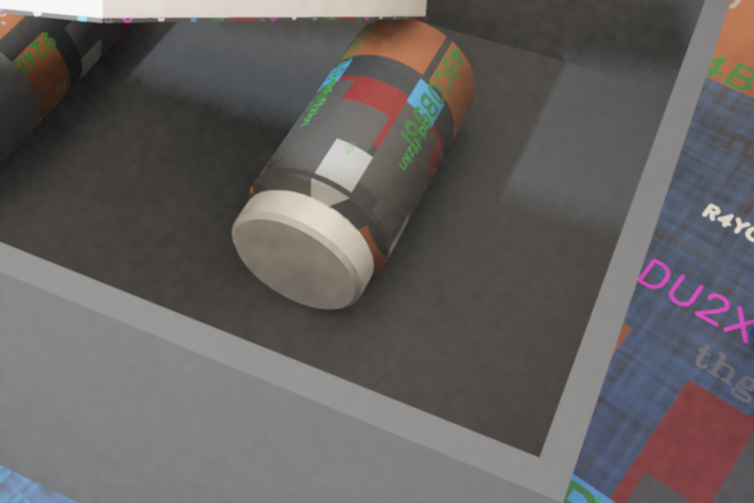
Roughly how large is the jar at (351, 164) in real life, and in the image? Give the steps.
Real size ≈ 13.0 cm
Endpoints: (280, 293), (428, 26)
Size in the image = √((428 − 280)² + (293 − 26)²) = 305 px
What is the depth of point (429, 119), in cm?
36.1
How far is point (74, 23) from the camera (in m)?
0.411
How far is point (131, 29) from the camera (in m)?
0.473
